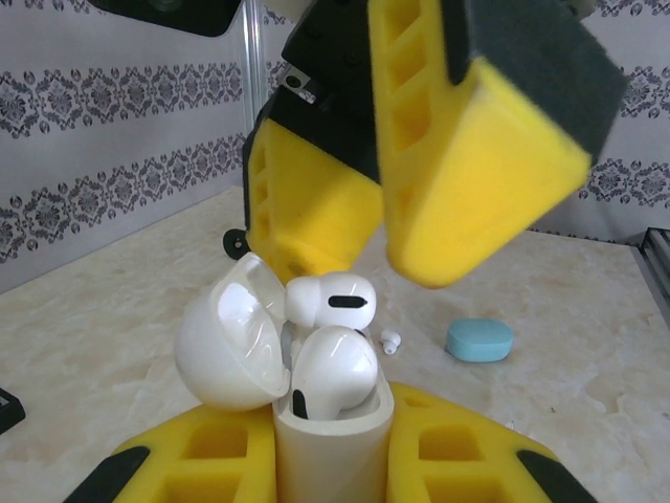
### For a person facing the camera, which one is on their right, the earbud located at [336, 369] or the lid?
The lid.

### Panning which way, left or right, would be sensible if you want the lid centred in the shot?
Left.

